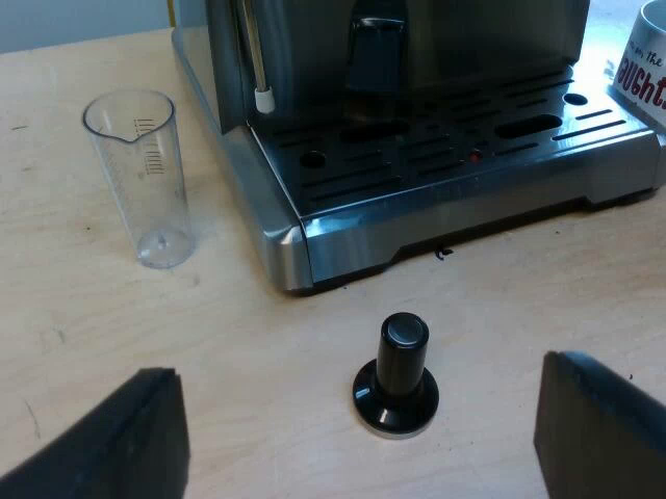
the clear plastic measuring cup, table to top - 112 millimetres
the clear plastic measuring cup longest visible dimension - 118 millimetres
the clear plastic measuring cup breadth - 43 millimetres
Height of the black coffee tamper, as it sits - 73 millimetres
